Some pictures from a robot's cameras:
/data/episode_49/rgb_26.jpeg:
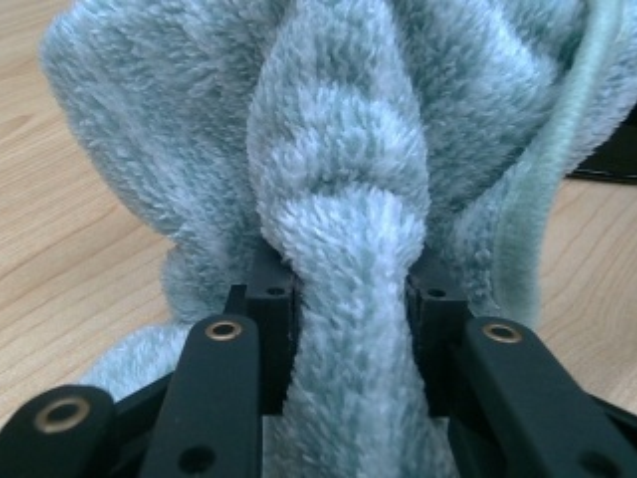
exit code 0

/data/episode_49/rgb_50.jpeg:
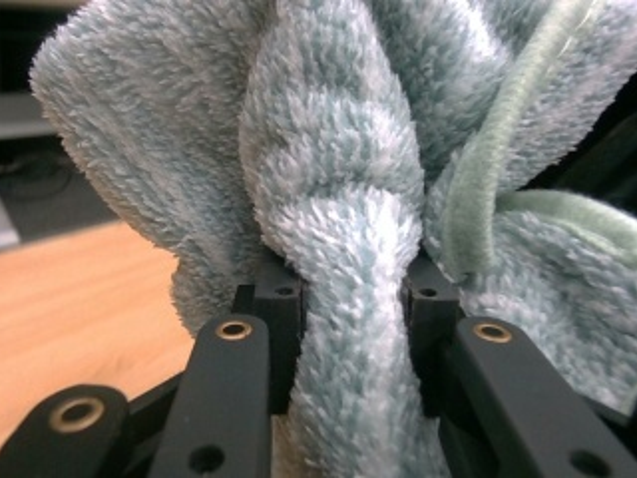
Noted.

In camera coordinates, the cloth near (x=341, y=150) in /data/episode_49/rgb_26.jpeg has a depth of 3.1 inches.
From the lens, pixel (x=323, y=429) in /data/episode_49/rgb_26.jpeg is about 2.9 inches away.
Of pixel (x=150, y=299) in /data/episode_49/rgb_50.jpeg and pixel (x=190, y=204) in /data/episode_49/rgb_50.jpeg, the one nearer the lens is pixel (x=190, y=204) in /data/episode_49/rgb_50.jpeg.
